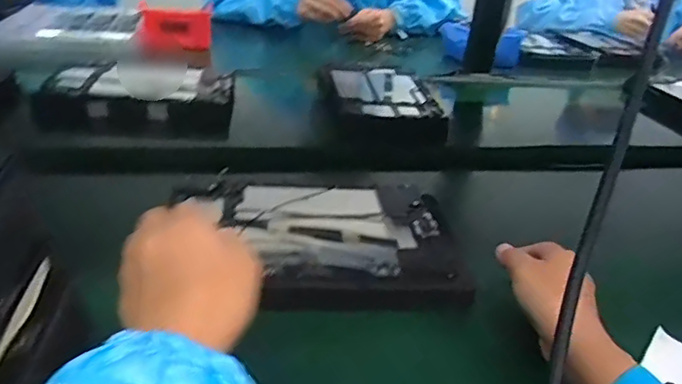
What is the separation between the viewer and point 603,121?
1166 mm

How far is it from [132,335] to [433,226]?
316mm

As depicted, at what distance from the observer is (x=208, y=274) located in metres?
0.274

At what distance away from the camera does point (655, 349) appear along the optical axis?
1.391 ft

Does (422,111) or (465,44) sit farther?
(465,44)

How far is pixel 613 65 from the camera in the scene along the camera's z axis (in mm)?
1115

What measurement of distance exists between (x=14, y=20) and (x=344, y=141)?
63.1 centimetres

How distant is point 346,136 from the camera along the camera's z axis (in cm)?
74.4

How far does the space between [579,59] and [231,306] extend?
3.475 ft

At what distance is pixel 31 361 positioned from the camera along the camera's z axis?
11.26 inches

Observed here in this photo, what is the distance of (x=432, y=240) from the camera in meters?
0.477

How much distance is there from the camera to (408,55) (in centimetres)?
110.6

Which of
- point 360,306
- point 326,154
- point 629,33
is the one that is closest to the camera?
point 360,306

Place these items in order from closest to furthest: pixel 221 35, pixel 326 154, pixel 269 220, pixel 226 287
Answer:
pixel 226 287 < pixel 269 220 < pixel 326 154 < pixel 221 35

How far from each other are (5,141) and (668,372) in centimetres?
68.7

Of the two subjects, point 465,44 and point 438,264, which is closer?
point 438,264

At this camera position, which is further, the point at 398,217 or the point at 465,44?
the point at 465,44

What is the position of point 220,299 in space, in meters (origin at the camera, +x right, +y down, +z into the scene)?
(-0.058, 0.052, 0.268)

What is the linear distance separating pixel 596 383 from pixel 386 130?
470 mm

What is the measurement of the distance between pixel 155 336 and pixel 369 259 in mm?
239

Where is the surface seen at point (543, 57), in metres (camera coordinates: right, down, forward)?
(0.419, -0.278, 1.145)

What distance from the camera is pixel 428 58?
1109 mm

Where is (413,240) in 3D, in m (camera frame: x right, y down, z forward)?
(0.063, 0.042, 0.478)
